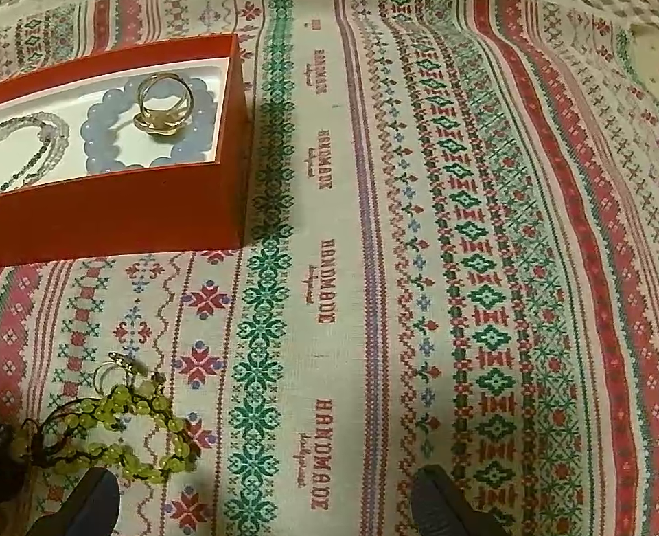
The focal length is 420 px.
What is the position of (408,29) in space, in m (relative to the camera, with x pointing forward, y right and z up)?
(0.267, 0.061, 0.173)

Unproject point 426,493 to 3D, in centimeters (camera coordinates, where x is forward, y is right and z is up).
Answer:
(9.7, 2.7, -5.6)

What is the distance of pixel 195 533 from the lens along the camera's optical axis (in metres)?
0.125

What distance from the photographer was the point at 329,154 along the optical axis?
0.212 meters

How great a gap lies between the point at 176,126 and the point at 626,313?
0.228 m

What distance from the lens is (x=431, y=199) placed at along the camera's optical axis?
0.643ft

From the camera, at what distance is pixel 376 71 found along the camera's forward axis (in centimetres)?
23.8

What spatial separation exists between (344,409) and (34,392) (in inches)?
5.22

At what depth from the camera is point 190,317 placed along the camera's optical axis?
16.5 cm

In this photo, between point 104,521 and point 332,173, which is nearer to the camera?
point 104,521

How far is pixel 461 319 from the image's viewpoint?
0.167m

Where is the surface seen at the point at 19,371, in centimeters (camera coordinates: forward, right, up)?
(14.8, -13.8, -4.0)

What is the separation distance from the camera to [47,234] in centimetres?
15.7

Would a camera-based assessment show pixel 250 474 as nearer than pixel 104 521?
No

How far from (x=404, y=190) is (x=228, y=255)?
8.7 cm

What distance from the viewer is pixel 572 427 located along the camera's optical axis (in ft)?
0.483

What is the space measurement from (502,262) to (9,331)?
0.230 meters

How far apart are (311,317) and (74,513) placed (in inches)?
4.44

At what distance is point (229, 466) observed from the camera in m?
0.138

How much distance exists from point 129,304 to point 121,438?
0.188 feet

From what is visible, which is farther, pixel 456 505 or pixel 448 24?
pixel 448 24

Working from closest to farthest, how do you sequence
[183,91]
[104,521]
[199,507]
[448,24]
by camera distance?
[104,521], [199,507], [183,91], [448,24]

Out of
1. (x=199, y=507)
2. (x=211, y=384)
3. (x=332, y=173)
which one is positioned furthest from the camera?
(x=332, y=173)
